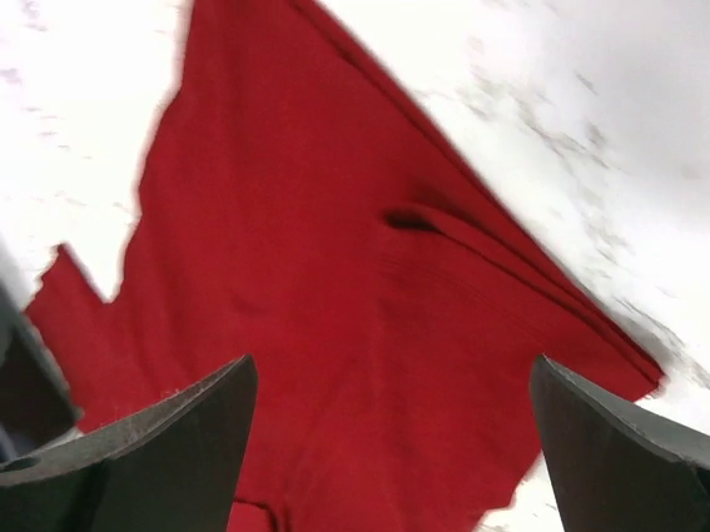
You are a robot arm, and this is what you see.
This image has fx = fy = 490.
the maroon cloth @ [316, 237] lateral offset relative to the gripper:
left 4.8 centimetres
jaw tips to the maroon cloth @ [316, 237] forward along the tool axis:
14.5 centimetres
